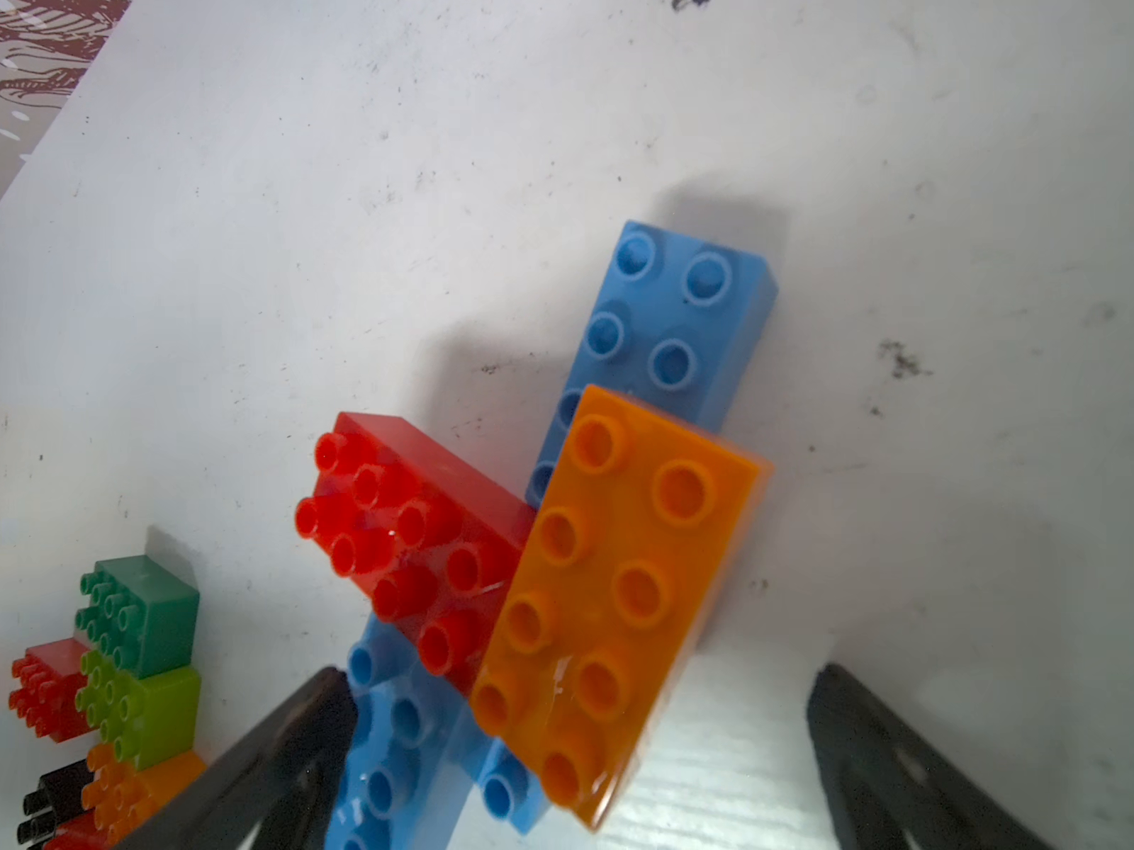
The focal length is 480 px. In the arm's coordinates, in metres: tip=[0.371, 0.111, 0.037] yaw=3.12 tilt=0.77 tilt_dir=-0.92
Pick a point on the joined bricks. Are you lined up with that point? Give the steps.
Joined bricks: pixel (611, 590)
Where the gripper would land if it went straight down: (583, 692)
Error right in the image ≈ 0.014 m
Error up in the image ≈ 0.022 m
Image right, in the arm's axes = (cos(yaw), sin(yaw)) = (cos(3.12), sin(3.12)) = (-1.000, 0.022)
Image up, in the arm's axes = (-sin(yaw), cos(yaw)) = (-0.022, -1.000)
Move = error right × image right + error up × image up = 0.014 × (-1.000, 0.022) + 0.022 × (-0.022, -1.000) = (-0.014, -0.022) m
Goal = tip + move = (0.371, 0.111) + (-0.014, -0.022) = (0.357, 0.089) m
Distance to move = √((-0.014)² + (-0.022)²) = 0.026 m
Lined up (within 0.02 m)? 0.026 ≥ 0.02, so no
